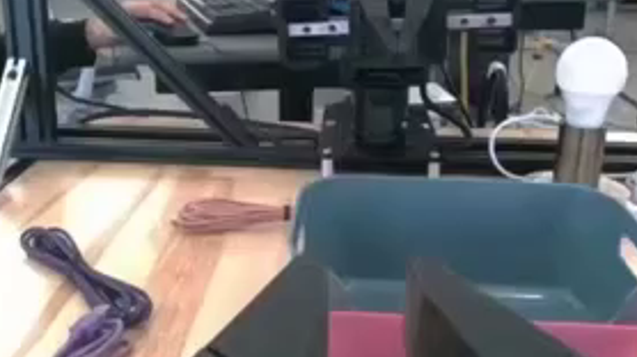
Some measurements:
### quick one: in the image, would the teal bin at (537, 239) go down or up to get to the round bulb at (594, 60)?
Up

### right or left: to end up in the horizontal centre of the frame, which way does the teal bin at (537, 239) move?
Left

